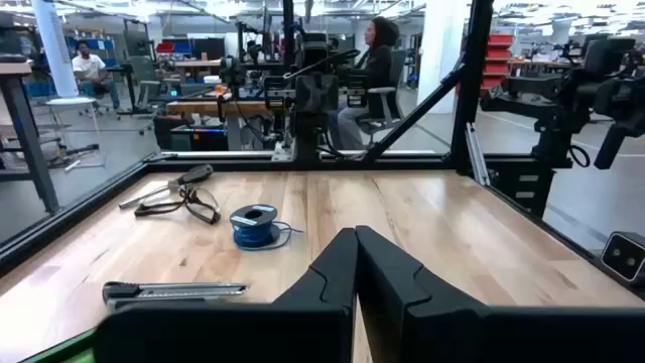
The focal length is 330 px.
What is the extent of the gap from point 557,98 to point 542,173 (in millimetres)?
186

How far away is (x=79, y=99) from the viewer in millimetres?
3129

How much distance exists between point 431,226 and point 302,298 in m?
0.48

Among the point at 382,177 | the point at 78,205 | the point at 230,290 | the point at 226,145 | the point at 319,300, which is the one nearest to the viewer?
the point at 319,300

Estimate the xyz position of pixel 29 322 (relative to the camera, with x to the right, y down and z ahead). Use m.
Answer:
(-0.297, 0.139, 0.326)

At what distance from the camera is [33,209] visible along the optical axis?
2293 mm

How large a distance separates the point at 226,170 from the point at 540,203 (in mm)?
799

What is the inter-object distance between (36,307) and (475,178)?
0.74 meters

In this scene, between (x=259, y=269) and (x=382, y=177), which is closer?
(x=259, y=269)

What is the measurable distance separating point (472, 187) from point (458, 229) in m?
0.20

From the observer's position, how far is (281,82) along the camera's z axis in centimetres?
61.0

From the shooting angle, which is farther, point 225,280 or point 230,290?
point 225,280

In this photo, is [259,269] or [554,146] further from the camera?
[554,146]

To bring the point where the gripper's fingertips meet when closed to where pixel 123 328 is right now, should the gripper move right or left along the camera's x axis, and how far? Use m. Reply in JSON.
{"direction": "left", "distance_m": 0.032}

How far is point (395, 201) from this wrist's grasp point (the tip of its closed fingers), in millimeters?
504

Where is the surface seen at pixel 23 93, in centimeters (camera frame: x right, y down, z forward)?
(-164.3, -49.7, 176.6)

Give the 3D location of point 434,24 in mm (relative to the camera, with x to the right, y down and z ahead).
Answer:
(1624, -2345, 4769)

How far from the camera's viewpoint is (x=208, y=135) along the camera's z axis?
2411 mm

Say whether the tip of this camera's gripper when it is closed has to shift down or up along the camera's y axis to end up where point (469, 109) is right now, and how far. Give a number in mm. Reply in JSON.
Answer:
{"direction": "up", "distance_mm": 190}

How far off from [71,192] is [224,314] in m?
3.31

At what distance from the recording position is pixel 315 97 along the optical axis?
1.880 feet

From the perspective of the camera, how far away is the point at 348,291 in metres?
0.06

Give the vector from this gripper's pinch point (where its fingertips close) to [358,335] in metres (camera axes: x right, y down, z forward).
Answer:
(0.022, 0.125, 0.201)

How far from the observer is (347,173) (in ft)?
2.42

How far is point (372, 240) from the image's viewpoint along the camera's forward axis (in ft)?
0.30

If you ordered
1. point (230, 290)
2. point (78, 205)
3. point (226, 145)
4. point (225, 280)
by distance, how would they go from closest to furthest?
point (230, 290) → point (225, 280) → point (78, 205) → point (226, 145)

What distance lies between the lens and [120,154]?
11.709 ft
